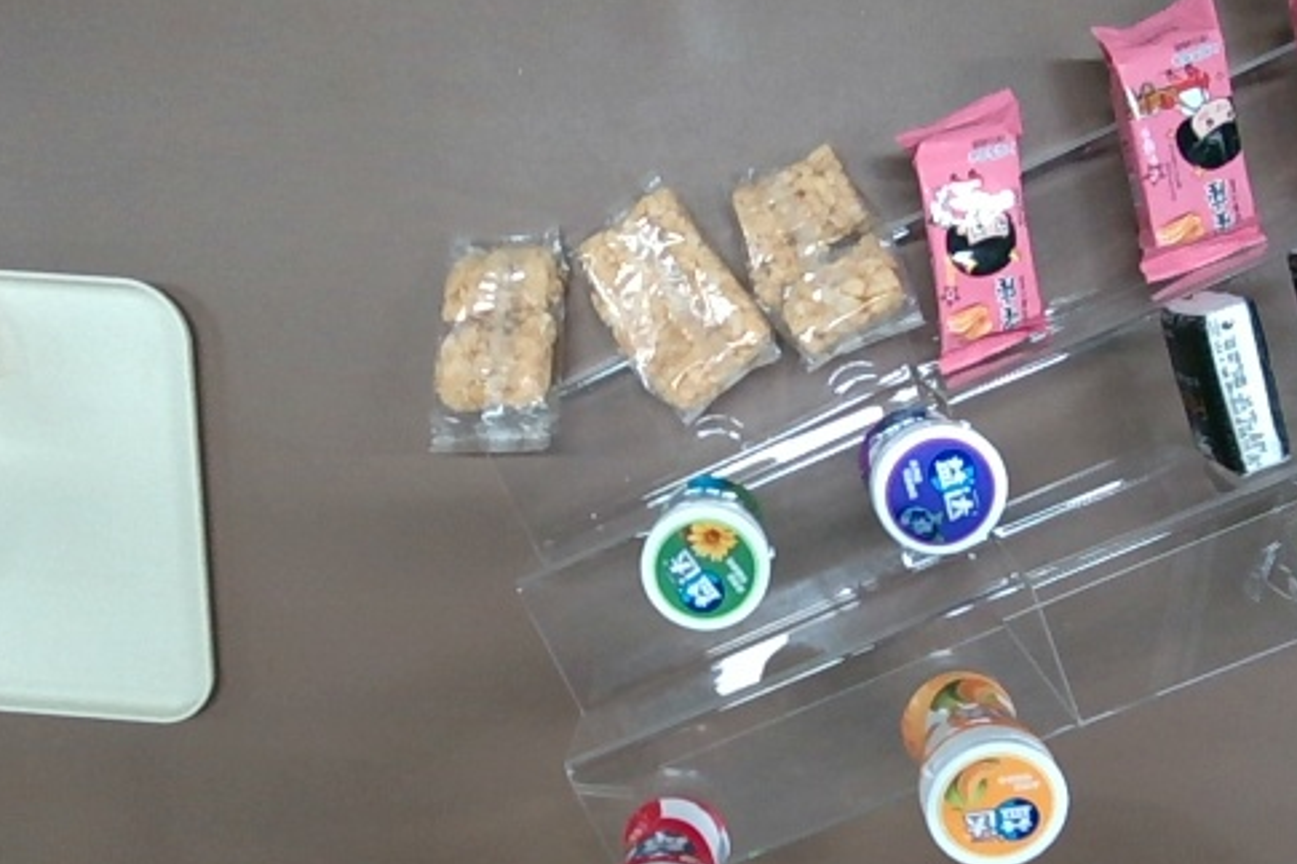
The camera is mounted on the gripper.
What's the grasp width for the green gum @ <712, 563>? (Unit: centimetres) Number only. 5.7
